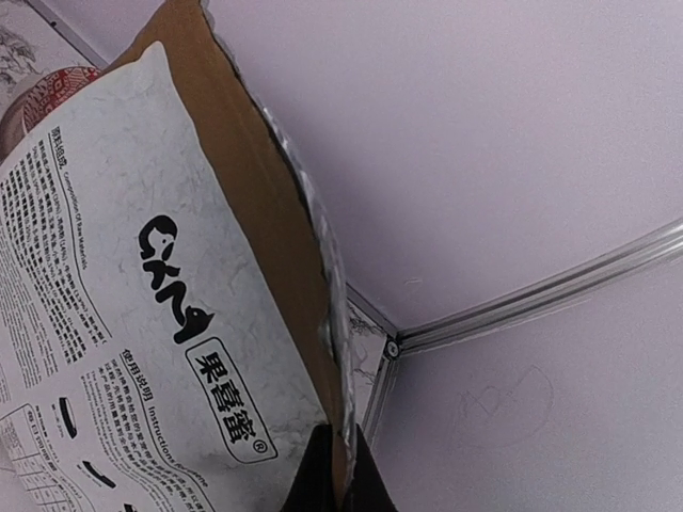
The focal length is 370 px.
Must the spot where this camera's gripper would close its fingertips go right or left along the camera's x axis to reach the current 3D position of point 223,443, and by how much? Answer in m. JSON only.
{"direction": "left", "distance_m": 0.038}

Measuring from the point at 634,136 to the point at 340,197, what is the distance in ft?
1.237

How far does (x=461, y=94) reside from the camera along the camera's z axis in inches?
13.59

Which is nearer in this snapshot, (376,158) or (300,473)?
(300,473)

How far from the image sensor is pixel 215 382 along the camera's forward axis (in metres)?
0.109

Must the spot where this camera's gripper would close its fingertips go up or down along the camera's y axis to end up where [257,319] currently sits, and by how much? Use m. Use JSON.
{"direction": "up", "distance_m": 0.032}

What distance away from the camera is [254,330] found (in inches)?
4.20

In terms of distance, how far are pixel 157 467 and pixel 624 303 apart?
0.509 meters

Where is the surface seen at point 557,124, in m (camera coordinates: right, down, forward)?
(0.241, -0.139, 0.328)

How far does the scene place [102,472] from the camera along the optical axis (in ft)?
0.392

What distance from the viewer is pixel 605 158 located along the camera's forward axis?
1.077 ft

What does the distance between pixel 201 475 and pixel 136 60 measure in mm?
162

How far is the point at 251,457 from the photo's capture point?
109mm

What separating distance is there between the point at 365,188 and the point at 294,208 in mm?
372

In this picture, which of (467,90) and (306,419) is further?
(467,90)

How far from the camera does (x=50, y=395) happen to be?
124mm

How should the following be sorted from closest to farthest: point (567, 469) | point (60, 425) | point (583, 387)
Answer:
point (60, 425) < point (567, 469) < point (583, 387)

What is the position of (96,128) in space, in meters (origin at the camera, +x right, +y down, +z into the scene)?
(-0.094, -0.050, 0.120)

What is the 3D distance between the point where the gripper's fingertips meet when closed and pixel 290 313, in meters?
0.039

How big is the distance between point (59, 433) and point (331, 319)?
149 mm

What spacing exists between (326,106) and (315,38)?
80 mm

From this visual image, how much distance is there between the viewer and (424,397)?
52.5 cm

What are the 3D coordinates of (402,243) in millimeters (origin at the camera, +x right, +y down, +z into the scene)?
(97, -14, 502)

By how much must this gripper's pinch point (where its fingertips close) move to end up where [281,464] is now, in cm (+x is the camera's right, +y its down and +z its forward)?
(-1.8, 1.7, 1.3)

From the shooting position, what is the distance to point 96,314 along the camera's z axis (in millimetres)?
118

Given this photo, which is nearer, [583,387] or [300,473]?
[300,473]

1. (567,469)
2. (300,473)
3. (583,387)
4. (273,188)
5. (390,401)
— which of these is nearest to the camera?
(300,473)
